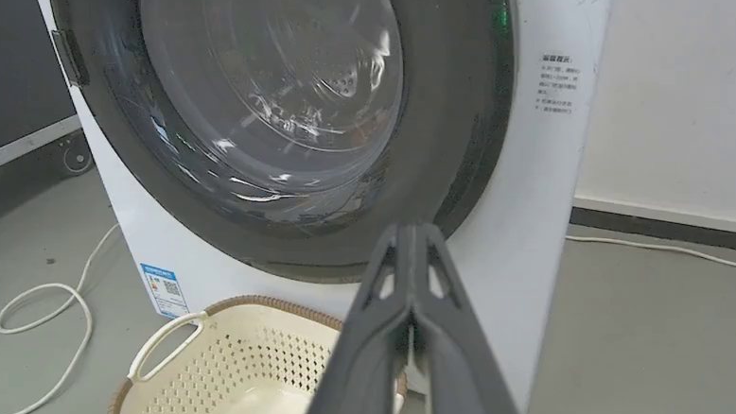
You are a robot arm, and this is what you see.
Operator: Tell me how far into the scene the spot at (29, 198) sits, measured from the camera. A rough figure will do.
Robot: 129 cm
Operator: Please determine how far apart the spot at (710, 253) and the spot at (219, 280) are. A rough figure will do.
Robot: 93 cm
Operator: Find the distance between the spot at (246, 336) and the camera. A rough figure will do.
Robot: 67 cm
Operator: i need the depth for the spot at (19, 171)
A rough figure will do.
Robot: 142 cm
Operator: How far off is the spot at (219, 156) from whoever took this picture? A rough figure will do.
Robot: 57 cm
